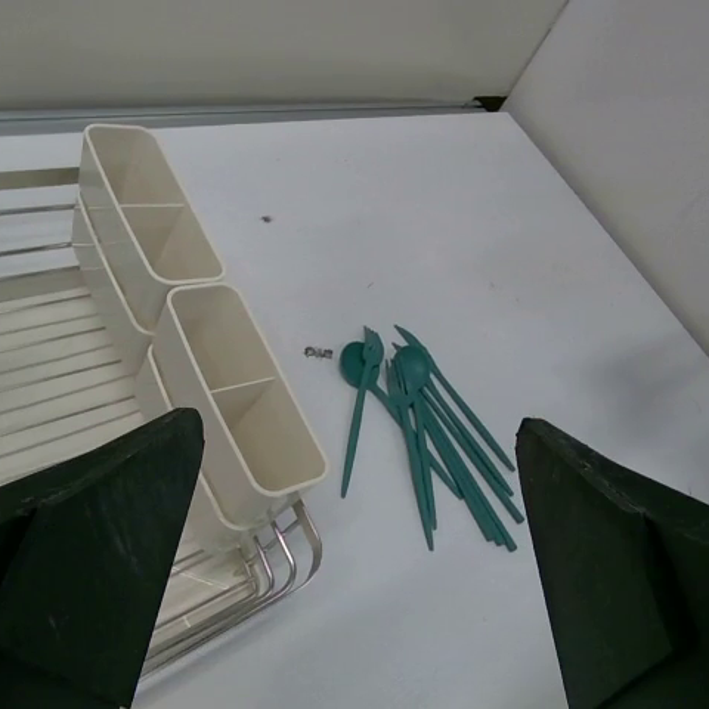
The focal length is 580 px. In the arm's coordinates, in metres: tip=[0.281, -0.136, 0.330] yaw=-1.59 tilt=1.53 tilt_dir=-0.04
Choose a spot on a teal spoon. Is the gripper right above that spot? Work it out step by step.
Teal spoon: pixel (371, 340)
Going straight down, the gripper lands at: (191, 641)
Gap right in the image ≈ 0.119 m
Gap up in the image ≈ 0.283 m
Image right, in the arm's axes = (cos(yaw), sin(yaw)) = (cos(-1.59), sin(-1.59)) = (-0.019, -1.000)
Image up, in the arm's axes = (-sin(yaw), cos(yaw)) = (1.000, -0.019)
Move = gap right × image right + gap up × image up = 0.119 × (-0.019, -1.000) + 0.283 × (1.000, -0.019) = (0.281, -0.124) m
New position = tip + move = (0.281, -0.136) + (0.281, -0.124) = (0.562, -0.260) m
Length of the move = √(0.281² + (-0.124)²) = 0.307 m
Lined up (within 0.02 m)? 0.307 ≥ 0.02, so no
